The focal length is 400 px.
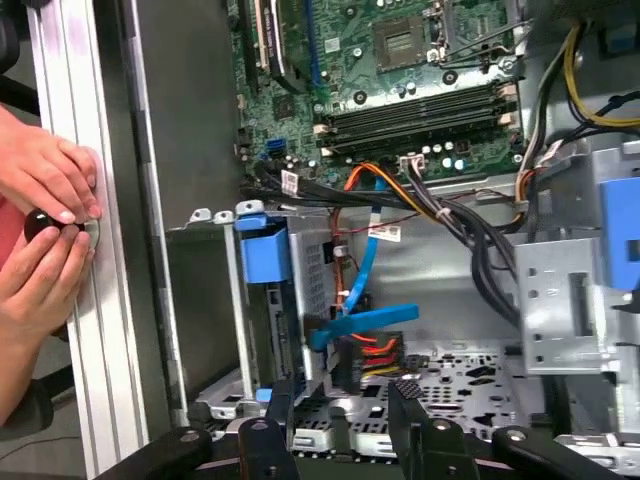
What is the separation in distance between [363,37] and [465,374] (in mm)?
292

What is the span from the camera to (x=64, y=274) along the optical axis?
440mm

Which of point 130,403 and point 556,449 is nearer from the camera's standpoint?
point 556,449

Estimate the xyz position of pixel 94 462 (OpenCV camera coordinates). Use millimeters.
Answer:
(-291, 285, 511)

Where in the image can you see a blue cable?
[363, 272]

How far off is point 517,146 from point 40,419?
0.758 meters

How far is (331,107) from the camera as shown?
0.358 meters

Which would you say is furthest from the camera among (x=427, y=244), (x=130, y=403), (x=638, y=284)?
(x=130, y=403)

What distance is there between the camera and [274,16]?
0.970ft

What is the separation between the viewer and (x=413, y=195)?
29.0 centimetres

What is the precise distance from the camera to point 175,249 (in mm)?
277

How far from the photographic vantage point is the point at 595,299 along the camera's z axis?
0.569 ft

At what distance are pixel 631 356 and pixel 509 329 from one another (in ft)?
0.540

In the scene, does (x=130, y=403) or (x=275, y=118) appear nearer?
(x=275, y=118)

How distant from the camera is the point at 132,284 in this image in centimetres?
24.2

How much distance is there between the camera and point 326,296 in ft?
0.927

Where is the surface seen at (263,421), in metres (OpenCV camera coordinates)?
(-0.016, 0.051, 0.114)

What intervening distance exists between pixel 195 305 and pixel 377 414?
0.151 metres
